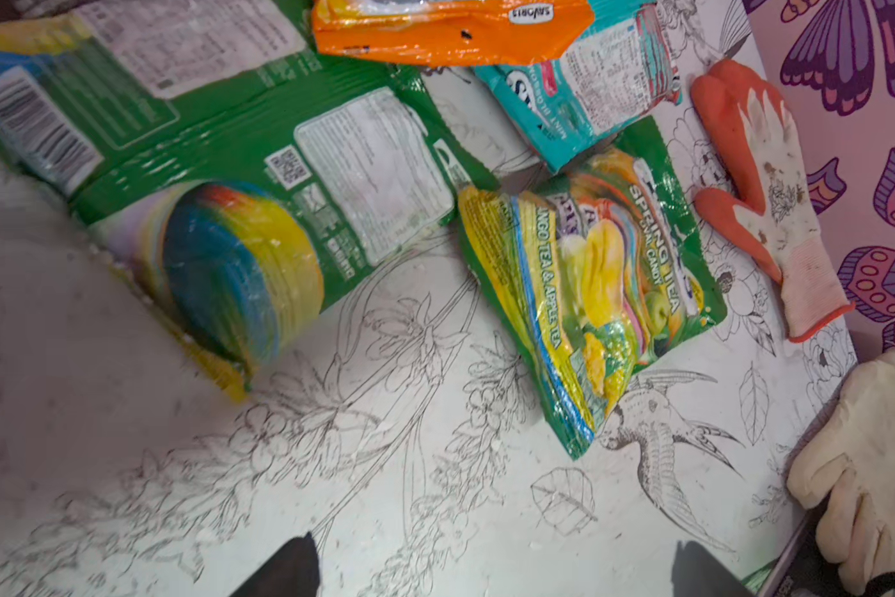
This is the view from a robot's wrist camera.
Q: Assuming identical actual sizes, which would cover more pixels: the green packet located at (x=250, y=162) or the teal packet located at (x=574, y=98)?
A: The green packet
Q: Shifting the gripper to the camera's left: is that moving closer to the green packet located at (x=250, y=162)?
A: Yes
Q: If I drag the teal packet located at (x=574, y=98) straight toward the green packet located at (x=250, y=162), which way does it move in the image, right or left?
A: Left
